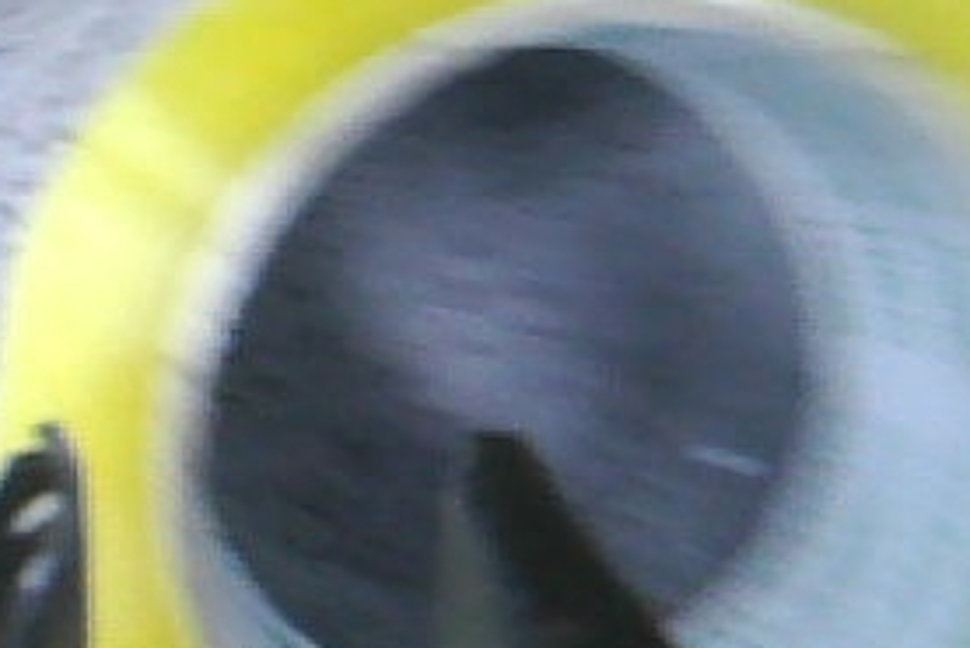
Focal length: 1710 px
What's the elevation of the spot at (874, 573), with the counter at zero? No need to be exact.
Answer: Its height is 1 inch.
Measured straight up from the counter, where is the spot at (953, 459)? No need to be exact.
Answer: Its height is 1 inch.
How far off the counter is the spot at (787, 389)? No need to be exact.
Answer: It's 0 inches up.
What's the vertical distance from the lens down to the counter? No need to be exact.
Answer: The camera is at 7 inches.
